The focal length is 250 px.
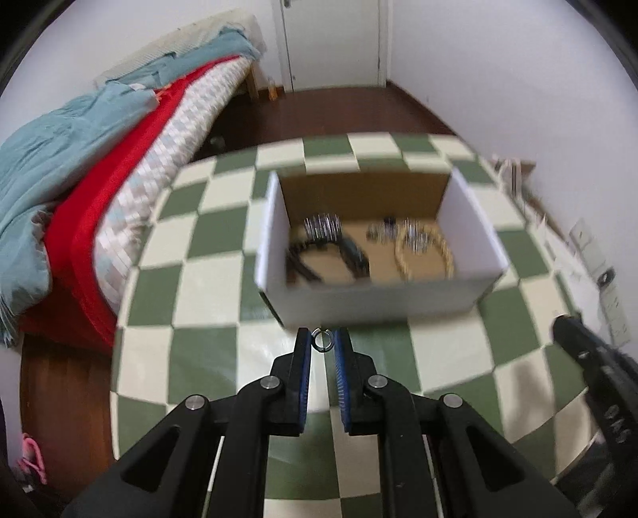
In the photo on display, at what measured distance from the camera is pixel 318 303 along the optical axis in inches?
6.48

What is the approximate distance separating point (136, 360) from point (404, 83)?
2.198m

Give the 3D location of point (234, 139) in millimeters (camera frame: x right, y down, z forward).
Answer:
(-527, -801, 1274)

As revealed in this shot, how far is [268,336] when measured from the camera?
202 mm

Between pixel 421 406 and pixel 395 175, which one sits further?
pixel 395 175

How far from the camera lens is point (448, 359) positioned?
179 millimetres

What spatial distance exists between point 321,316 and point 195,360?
0.123 metres

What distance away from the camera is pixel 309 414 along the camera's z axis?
0.165 meters

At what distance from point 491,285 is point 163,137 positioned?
67.8 centimetres

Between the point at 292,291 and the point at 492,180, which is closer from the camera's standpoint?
the point at 292,291

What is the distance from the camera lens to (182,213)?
0.966ft

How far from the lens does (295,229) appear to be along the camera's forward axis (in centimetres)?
25.8

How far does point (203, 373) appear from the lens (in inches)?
7.26

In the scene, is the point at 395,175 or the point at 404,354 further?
the point at 395,175

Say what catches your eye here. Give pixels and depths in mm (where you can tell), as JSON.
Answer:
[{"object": "white door", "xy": [331, 40]}, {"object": "gold beaded bracelet", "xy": [425, 255]}, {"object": "white cardboard box", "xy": [383, 299], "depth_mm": 164}, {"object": "small silver ring", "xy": [322, 340]}, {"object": "black bracelet", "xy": [323, 259]}, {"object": "green-and-cream checkered table", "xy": [207, 255], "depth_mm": 252}]

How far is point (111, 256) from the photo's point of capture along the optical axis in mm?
261

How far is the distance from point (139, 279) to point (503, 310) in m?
0.412

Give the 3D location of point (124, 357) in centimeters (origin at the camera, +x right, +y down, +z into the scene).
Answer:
(-21.4, 9.5, 18.9)
